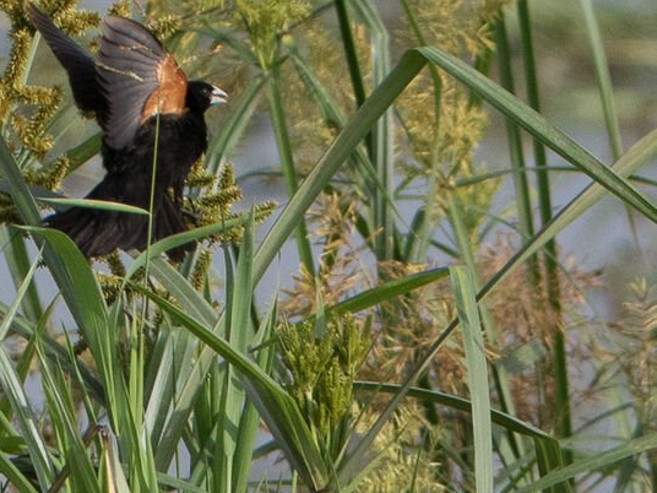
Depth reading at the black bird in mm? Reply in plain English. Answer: The scene depth at the black bird is 1046 mm.
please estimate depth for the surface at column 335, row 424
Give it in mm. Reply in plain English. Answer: The z-distance from the camera to the surface at column 335, row 424 is 936 mm.
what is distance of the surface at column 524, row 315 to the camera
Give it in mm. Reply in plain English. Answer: From the viewpoint of this photo, the surface at column 524, row 315 is 1389 mm away.
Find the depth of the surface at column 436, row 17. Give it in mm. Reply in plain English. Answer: The scene depth at the surface at column 436, row 17 is 1448 mm.
